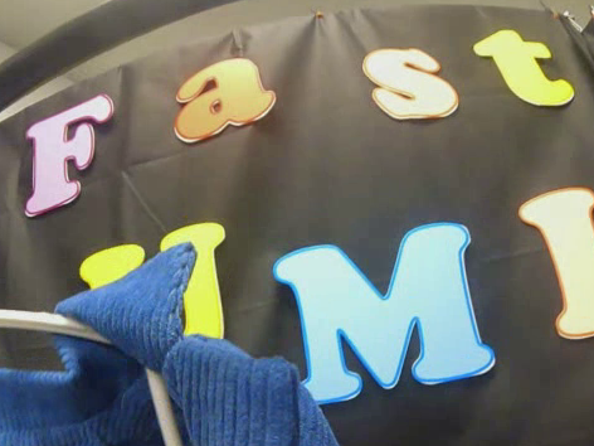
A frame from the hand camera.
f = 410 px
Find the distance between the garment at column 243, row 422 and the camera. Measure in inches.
~4.1 inches
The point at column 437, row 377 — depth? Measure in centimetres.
~59.0 centimetres
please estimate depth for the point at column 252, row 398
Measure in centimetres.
~10.9 centimetres
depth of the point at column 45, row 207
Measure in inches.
~32.4 inches
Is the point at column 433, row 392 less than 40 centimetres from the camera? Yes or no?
No
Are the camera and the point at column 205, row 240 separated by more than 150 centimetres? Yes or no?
No
